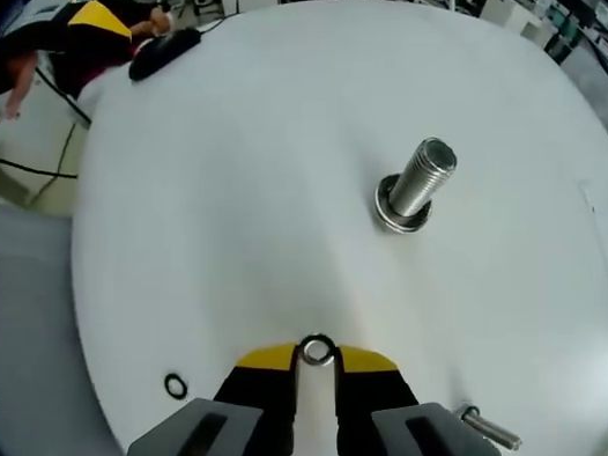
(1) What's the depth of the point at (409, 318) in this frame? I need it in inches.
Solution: It's 5.1 in away.
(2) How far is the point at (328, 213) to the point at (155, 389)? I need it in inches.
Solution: About 6.7 in, straight-line.
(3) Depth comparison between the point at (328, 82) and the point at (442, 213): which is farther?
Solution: The farther one is the point at (328, 82).
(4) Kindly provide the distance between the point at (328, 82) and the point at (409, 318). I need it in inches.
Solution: roughly 7.9 in
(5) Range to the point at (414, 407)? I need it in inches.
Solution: Roughly 2.3 in from the viewpoint.
